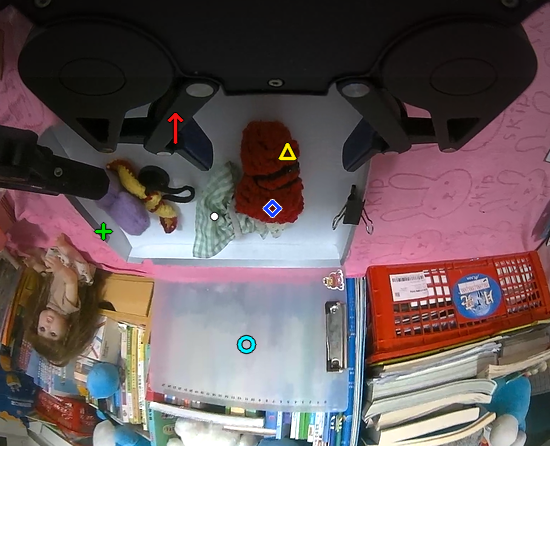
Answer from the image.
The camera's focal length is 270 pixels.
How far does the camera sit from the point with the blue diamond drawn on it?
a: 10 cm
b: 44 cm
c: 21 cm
c
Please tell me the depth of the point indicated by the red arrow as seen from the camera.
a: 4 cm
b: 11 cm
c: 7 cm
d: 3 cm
c
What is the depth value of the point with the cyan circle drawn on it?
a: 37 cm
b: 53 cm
a
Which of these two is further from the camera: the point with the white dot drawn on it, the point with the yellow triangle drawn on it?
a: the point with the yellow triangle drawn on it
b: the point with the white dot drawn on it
b
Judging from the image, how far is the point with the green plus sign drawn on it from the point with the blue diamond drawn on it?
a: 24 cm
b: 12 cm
a
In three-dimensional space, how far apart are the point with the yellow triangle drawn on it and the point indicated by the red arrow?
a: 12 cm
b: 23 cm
a
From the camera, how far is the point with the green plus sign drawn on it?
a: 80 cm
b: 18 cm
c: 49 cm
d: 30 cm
d
